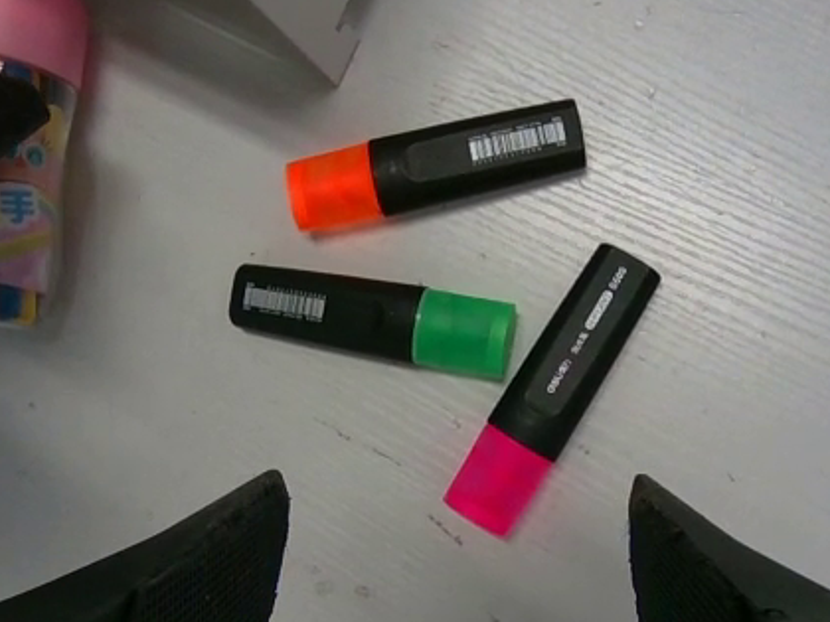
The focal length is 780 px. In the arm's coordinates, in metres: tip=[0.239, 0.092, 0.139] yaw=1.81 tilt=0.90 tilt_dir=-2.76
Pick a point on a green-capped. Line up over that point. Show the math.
Green-capped: at (463, 334)
Going straight down, the gripper lands at: (532, 454)
Gap right in the picture ≈ -0.024 m
Gap up in the picture ≈ 0.041 m
Picture right, in the arm's axes = (cos(yaw), sin(yaw)) = (cos(1.81), sin(1.81)) = (-0.237, 0.972)
Picture up, in the arm's axes = (-sin(yaw), cos(yaw)) = (-0.972, -0.237)
Move = gap right × picture right + gap up × picture up = -0.024 × (-0.237, 0.972) + 0.041 × (-0.972, -0.237) = (-0.034, -0.033) m
Goal = tip + move = (0.239, 0.092) + (-0.034, -0.033) = (0.205, 0.059) m
Distance to move = √((-0.034)² + (-0.033)²) = 0.047 m
Lined up before moving (within 0.02 m)? 0.047 ≥ 0.02, so no
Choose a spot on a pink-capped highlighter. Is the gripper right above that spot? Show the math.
Pink-capped highlighter: at (538, 413)
Going straight down, the gripper lands at: (532, 454)
Gap right in the picture ≈ 0.002 m
Gap up in the picture ≈ 0.014 m
Picture right, in the arm's axes = (cos(yaw), sin(yaw)) = (cos(1.81), sin(1.81)) = (-0.237, 0.972)
Picture up, in the arm's axes = (-sin(yaw), cos(yaw)) = (-0.972, -0.237)
Move = gap right × picture right + gap up × picture up = 0.002 × (-0.237, 0.972) + 0.014 × (-0.972, -0.237) = (-0.014, -0.001) m
Goal = tip + move = (0.239, 0.092) + (-0.014, -0.001) = (0.225, 0.091) m
Distance to move = √((-0.014)² + (-0.001)²) = 0.014 m
Lined up (within 0.02 m)? 0.014 < 0.02, so yes
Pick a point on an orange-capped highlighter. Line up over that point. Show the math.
Orange-capped highlighter: at (384, 176)
Going straight down, the gripper lands at: (532, 454)
Gap right in the picture ≈ -0.051 m
Gap up in the picture ≈ 0.095 m
Picture right, in the arm's axes = (cos(yaw), sin(yaw)) = (cos(1.81), sin(1.81)) = (-0.237, 0.972)
Picture up, in the arm's axes = (-sin(yaw), cos(yaw)) = (-0.972, -0.237)
Move = gap right × picture right + gap up × picture up = -0.051 × (-0.237, 0.972) + 0.095 × (-0.972, -0.237) = (-0.080, -0.072) m
Goal = tip + move = (0.239, 0.092) + (-0.080, -0.072) = (0.159, 0.020) m
Distance to move = √((-0.080)² + (-0.072)²) = 0.108 m
Lined up before moving (within 0.02 m)? 0.108 ≥ 0.02, so no
